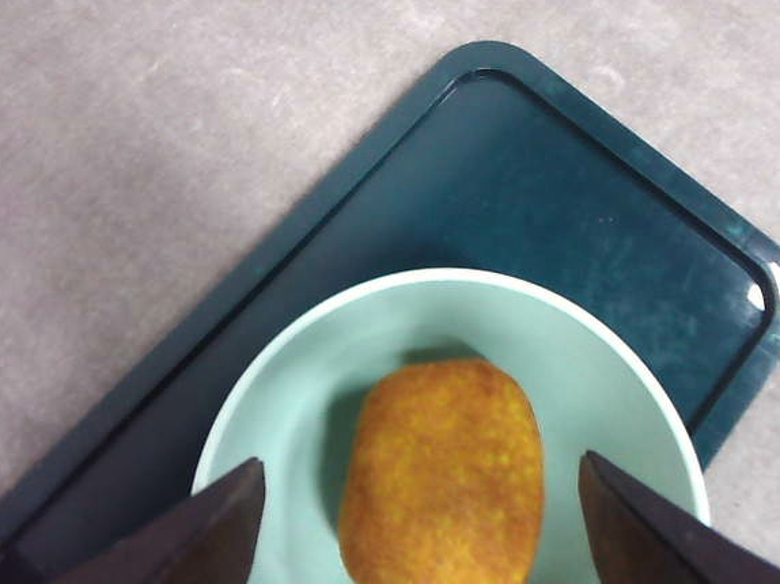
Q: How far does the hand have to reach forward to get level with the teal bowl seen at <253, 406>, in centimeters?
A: 3.2
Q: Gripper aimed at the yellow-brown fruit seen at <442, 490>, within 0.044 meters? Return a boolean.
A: true
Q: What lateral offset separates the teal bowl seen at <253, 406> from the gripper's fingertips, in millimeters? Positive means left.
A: +44
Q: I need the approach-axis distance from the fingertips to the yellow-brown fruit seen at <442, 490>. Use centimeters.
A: 2.6
